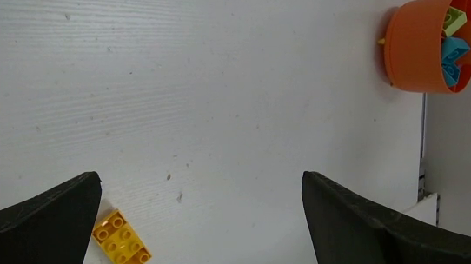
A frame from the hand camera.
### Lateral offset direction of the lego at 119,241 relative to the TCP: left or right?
left

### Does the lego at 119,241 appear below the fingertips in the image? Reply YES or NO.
YES.

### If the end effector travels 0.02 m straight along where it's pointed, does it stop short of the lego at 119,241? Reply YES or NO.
YES.

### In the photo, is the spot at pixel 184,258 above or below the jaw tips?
Below.

